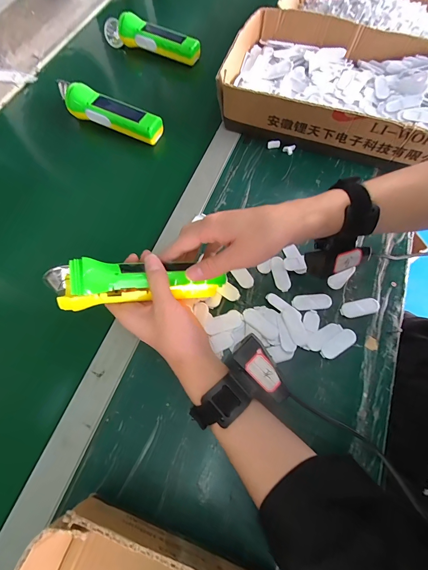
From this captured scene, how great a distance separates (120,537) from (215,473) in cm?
11.3

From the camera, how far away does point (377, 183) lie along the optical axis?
10.93 inches

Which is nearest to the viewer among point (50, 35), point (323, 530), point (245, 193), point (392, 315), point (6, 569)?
point (323, 530)

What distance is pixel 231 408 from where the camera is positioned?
0.265 metres

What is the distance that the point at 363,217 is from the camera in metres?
0.279

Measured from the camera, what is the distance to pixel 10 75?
54.4cm

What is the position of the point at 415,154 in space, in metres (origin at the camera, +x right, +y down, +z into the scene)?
(0.297, -0.192, 0.413)

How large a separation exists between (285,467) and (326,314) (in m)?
0.183

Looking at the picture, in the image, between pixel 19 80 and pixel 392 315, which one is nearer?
pixel 392 315

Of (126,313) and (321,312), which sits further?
(321,312)

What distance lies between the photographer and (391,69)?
48.8 cm

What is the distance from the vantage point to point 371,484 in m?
0.260

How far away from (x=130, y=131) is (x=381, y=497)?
572mm

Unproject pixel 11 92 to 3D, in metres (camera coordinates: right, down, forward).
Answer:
(-0.387, -0.369, 0.537)

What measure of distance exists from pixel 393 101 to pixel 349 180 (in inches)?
11.82

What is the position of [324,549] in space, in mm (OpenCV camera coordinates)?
(83, 198, 210)

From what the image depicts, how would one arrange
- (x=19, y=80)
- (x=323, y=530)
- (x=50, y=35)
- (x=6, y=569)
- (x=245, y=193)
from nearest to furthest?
(x=323, y=530) < (x=6, y=569) < (x=245, y=193) < (x=19, y=80) < (x=50, y=35)

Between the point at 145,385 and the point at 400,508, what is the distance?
265 mm

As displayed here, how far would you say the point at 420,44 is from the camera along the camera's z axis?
1.567 ft

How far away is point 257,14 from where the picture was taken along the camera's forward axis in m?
0.483

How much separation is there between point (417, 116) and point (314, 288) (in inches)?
12.43

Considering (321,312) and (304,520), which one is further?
(321,312)

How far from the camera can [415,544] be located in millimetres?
211
